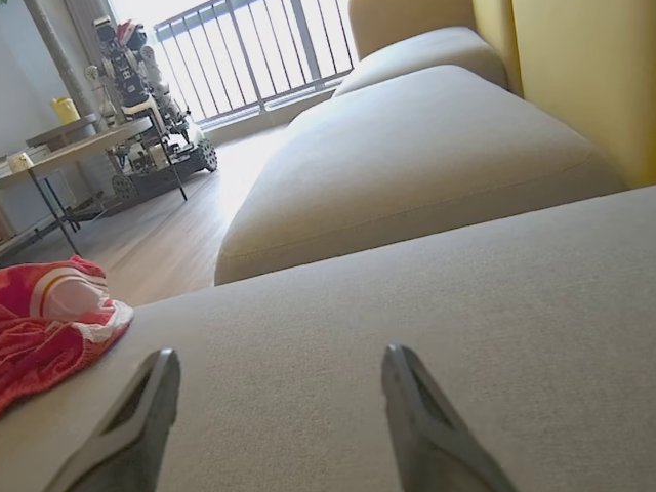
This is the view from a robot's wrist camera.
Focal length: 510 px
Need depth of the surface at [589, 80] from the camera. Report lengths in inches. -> 31.6 in.
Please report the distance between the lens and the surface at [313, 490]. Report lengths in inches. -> 9.5 in.
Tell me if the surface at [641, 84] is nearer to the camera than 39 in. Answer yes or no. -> Yes.
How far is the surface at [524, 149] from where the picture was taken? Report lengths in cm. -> 72.7 cm.
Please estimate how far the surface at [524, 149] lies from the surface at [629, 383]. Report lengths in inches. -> 20.7 in.
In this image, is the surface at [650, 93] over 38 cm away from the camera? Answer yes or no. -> Yes.
